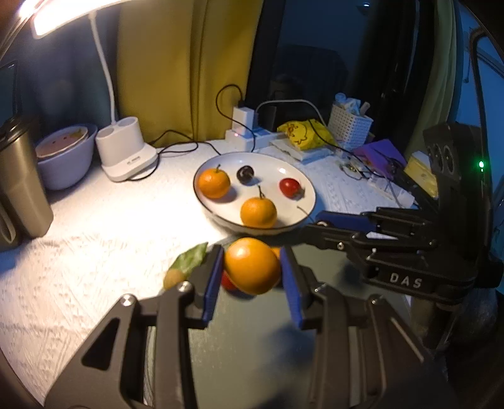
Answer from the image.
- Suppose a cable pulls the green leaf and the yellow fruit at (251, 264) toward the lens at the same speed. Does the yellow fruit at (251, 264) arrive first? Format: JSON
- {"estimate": "yes"}
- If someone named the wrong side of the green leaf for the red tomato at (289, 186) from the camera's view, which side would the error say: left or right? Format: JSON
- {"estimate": "left"}
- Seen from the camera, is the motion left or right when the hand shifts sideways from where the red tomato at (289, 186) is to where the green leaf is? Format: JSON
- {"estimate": "left"}
